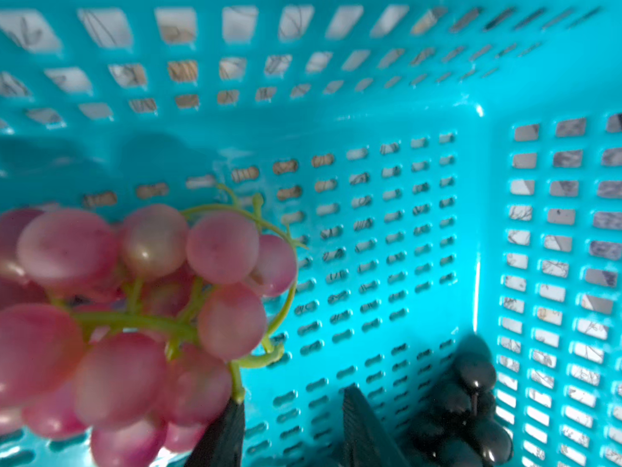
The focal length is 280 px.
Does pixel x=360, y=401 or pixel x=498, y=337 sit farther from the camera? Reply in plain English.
Out of pixel x=360, y=401 and pixel x=498, y=337, the one further from the camera is pixel x=498, y=337.
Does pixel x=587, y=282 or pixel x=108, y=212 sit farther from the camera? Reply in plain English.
Out of pixel x=587, y=282 and pixel x=108, y=212, the one further from the camera is pixel x=587, y=282.
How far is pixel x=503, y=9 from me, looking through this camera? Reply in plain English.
Pixel x=503, y=9 has a depth from the camera of 75 millimetres.
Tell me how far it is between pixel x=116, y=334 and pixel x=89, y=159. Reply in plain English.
The vector from pixel x=116, y=334 to pixel x=89, y=159 has a length of 50 millimetres.
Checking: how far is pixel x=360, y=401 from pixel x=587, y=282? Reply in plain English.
distance from pixel x=360, y=401 to pixel x=587, y=282 is roughly 105 millimetres
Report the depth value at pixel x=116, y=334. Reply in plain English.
Pixel x=116, y=334 has a depth from the camera of 65 millimetres.
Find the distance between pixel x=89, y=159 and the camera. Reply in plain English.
The estimated depth of pixel x=89, y=159 from the camera is 80 millimetres.
